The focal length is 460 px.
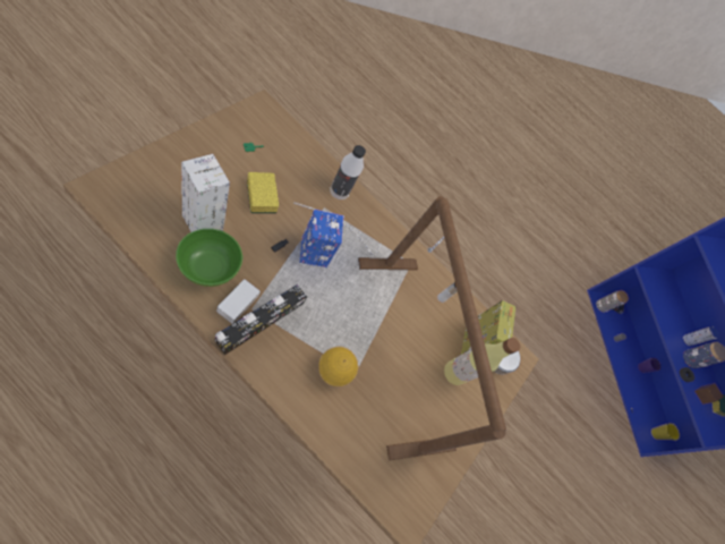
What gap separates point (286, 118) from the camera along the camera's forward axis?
126.2cm

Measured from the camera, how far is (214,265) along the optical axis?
100.6 cm

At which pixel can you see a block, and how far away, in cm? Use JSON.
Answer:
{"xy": [238, 302], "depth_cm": 96.2}

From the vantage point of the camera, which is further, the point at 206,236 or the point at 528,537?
the point at 528,537

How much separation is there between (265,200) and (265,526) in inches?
45.38

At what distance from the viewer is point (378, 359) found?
1.043 meters

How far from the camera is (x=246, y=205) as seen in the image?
1.102 meters

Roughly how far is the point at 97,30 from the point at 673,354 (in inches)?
123.77

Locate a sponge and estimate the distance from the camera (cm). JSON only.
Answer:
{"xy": [262, 193], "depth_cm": 109.0}

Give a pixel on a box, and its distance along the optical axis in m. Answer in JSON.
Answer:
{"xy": [321, 238], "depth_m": 0.980}

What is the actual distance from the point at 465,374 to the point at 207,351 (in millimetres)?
1103

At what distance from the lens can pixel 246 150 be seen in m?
1.167

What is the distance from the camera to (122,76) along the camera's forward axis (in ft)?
7.085

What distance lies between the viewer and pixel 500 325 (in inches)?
39.47

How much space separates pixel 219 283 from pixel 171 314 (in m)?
0.945

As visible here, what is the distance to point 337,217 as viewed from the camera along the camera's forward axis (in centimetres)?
101.8

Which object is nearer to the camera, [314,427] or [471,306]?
[471,306]

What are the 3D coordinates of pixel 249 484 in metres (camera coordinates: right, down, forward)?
(-0.396, 0.747, 1.602)

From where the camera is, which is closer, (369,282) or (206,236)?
(206,236)

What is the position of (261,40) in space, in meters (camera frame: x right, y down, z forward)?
(-0.571, -1.305, 2.568)
